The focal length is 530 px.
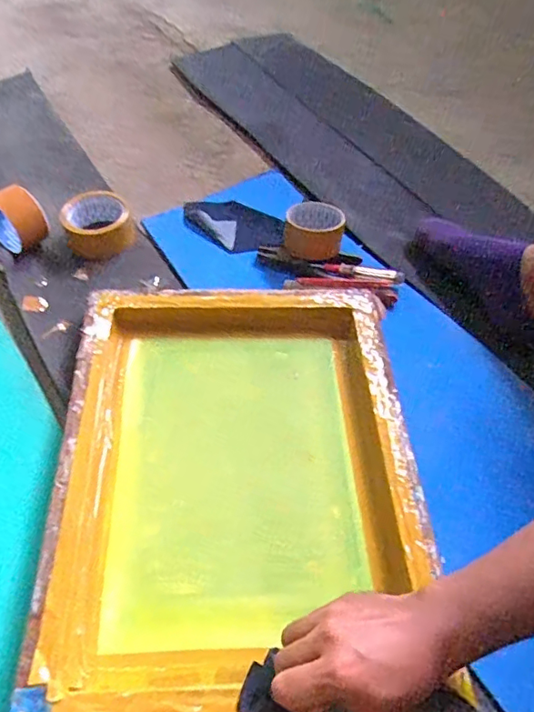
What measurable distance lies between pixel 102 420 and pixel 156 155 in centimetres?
63.4

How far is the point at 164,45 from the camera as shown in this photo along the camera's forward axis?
1.069 meters

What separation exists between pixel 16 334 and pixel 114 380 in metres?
0.149

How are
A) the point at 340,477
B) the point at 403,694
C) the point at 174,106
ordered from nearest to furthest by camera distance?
1. the point at 403,694
2. the point at 340,477
3. the point at 174,106

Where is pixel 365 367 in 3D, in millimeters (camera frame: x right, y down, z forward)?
(114, 14, 620)

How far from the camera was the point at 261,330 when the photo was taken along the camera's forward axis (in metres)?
0.663

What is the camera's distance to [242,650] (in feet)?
1.501

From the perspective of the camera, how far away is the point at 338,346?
2.109ft

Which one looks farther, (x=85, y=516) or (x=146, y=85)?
(x=146, y=85)

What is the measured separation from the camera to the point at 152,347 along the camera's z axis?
0.633m

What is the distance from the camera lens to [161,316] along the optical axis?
0.650 m

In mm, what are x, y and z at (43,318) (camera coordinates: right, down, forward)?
(-280, -47, 652)

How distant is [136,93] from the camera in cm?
101.4

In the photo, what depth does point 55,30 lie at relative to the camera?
3.657 ft

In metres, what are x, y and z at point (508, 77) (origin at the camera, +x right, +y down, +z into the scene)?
(0.235, -0.270, 0.517)

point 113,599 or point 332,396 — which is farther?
point 332,396

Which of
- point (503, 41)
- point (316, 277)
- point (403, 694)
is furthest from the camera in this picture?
point (316, 277)

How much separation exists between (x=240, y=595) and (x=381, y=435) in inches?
8.43

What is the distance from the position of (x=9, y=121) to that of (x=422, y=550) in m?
0.848

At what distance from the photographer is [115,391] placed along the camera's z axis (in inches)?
23.24

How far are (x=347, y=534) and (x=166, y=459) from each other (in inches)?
7.94

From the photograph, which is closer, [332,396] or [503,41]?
[503,41]

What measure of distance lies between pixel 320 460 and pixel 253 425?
0.085 meters
